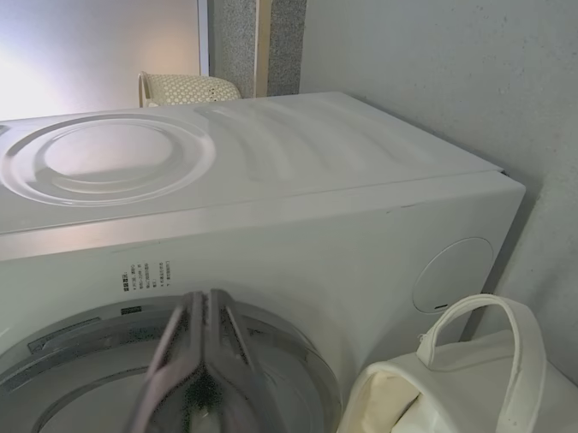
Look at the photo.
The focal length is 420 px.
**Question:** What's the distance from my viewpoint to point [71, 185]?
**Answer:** 43.7 centimeters

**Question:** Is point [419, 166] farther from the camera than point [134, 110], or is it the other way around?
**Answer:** point [134, 110]

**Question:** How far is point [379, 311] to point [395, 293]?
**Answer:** 3.1 centimeters

